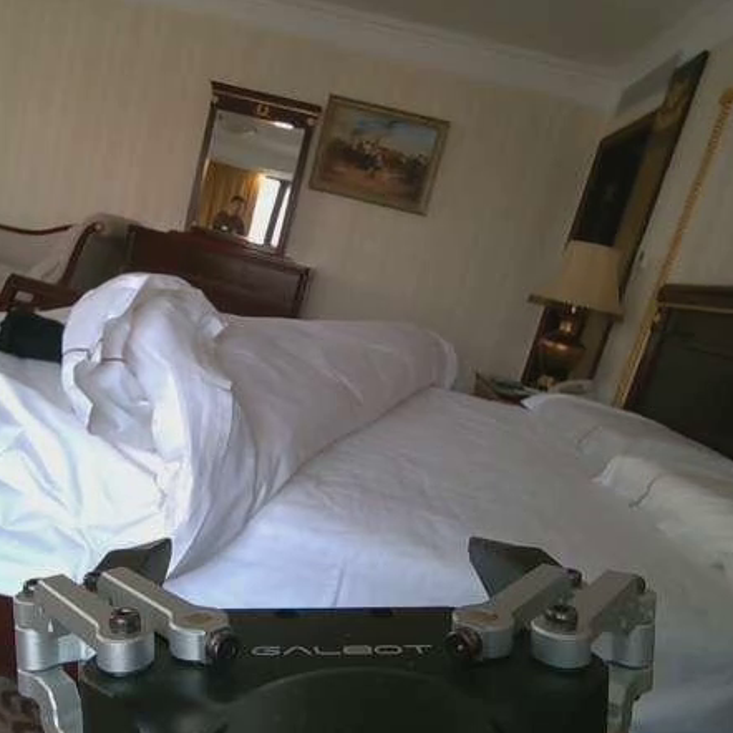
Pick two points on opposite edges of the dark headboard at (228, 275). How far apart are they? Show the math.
True size: about 113.4 cm
Edges: (130, 240), (301, 302)
Size in the image = sqrt((301 - 130)^2 + (302 - 240)^2) = 182 px
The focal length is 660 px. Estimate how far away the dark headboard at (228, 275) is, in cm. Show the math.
Distance from the camera = focal length * true size / size in the image = 660 * 113.4 / 182 = 411.2 cm
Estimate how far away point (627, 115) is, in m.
3.747
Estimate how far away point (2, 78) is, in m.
4.379
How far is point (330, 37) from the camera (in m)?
4.143
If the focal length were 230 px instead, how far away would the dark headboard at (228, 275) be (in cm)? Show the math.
Distance from the camera = focal length * true size / size in the image = 230 * 113.4 / 182 = 143.3 cm
